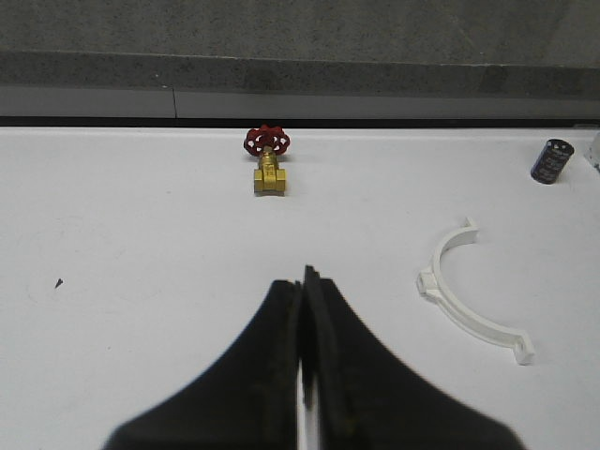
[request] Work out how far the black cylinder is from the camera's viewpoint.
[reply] 52.3 centimetres
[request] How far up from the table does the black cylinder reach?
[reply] 4.4 centimetres
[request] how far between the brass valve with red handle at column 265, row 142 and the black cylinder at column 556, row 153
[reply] 32.8 centimetres
